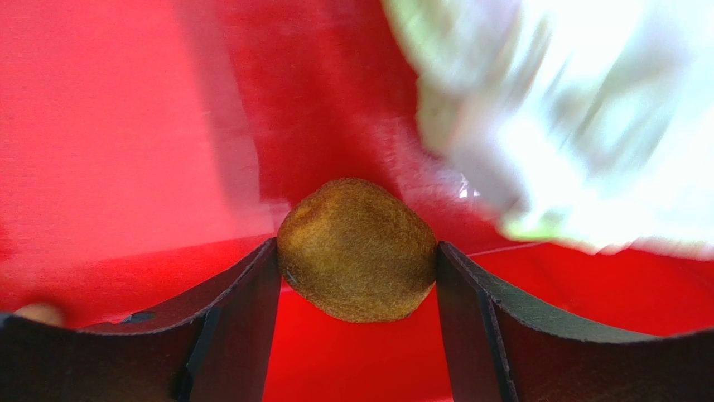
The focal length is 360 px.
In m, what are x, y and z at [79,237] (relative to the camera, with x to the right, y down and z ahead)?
(-0.131, 0.015, 0.166)

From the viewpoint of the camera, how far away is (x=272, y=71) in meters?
0.146

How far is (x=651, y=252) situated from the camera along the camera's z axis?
0.176 m

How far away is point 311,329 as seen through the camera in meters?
0.167

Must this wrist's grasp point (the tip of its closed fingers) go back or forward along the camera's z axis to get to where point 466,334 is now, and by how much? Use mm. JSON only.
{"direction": "back", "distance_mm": 48}

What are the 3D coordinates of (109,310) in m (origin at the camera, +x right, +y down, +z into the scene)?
(-0.131, 0.055, 0.185)

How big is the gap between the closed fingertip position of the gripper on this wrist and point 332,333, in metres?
0.044

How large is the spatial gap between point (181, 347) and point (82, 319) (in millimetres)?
172

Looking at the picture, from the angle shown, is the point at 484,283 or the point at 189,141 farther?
the point at 189,141

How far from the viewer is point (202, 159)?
6.20 inches

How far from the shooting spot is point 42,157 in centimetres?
15.0

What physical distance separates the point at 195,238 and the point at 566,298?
0.174 meters

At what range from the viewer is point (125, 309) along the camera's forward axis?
0.186 meters

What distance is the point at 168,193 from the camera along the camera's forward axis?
0.162 metres

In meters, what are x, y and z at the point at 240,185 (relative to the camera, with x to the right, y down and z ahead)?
(-0.055, -0.009, 0.165)

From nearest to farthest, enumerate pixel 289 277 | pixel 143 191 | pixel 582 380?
pixel 582 380
pixel 289 277
pixel 143 191

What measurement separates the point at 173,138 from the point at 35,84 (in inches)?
2.03

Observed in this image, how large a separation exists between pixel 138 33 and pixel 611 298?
223mm

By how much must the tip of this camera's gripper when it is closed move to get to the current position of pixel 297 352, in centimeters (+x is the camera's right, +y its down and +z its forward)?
(-2.8, 4.6, 1.0)

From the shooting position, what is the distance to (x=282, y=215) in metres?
0.173

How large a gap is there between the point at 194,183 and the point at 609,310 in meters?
0.189

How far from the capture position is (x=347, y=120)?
0.516ft

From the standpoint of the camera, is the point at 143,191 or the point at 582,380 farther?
the point at 143,191

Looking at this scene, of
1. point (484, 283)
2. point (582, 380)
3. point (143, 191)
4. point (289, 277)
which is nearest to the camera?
point (582, 380)

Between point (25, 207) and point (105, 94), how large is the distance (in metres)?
0.066

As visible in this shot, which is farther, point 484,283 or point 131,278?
point 131,278

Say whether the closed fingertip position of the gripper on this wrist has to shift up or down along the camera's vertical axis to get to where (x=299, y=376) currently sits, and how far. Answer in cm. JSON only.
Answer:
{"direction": "down", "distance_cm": 5.2}
